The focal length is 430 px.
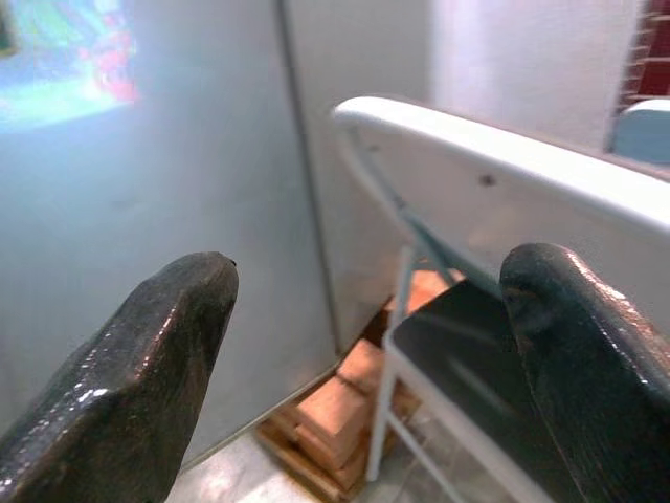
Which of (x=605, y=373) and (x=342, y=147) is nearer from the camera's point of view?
(x=605, y=373)

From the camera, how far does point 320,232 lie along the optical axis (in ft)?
2.153

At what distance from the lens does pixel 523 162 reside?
221mm

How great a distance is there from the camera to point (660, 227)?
17.4cm

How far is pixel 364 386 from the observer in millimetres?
829

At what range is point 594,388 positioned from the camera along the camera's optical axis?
2.63 inches

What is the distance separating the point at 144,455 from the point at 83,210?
0.422 metres

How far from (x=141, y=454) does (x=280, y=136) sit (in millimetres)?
510

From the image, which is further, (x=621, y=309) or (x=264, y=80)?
(x=264, y=80)

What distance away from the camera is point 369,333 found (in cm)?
89.9

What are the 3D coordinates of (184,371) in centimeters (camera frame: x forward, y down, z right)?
(7.1, 2.1, -2.5)

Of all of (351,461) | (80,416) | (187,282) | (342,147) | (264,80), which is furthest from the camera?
(351,461)

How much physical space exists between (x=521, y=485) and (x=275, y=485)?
0.618 metres

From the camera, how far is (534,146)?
0.220 m

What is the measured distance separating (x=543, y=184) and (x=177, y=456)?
0.680 feet

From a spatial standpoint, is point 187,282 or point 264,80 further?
point 264,80

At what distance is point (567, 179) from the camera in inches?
8.00

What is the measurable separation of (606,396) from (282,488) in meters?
0.963

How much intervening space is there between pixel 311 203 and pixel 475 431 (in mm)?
362

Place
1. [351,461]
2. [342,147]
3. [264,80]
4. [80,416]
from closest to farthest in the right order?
1. [80,416]
2. [342,147]
3. [264,80]
4. [351,461]

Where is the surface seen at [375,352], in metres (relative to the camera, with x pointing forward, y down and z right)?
(0.883, 0.220, 0.089)

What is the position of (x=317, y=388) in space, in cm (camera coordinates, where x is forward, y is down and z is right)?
(83.6, 27.9, -2.9)

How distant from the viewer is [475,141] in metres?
0.244
